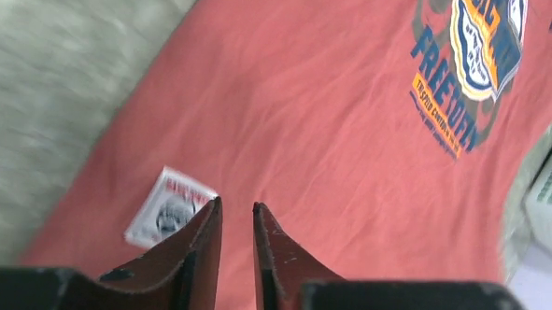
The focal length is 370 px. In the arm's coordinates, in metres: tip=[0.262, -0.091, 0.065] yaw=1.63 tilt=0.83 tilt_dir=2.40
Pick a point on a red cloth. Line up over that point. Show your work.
Red cloth: at (275, 98)
Going straight down, the gripper lands at: (176, 170)
Error right in the image ≈ 0.065 m
Error up in the image ≈ 0.031 m
Image right, in the arm's axes = (cos(yaw), sin(yaw)) = (cos(1.63), sin(1.63)) = (-0.059, 0.998)
Image up, in the arm's axes = (-sin(yaw), cos(yaw)) = (-0.998, -0.059)
Move = error right × image right + error up × image up = 0.065 × (-0.059, 0.998) + 0.031 × (-0.998, -0.059) = (-0.035, 0.063) m
Goal = tip + move = (0.262, -0.091) + (-0.035, 0.063) = (0.227, -0.028) m
Length of the move = √((-0.035)² + 0.063²) = 0.072 m
Lined up already (within 0.02 m)? 0.072 ≥ 0.02, so no
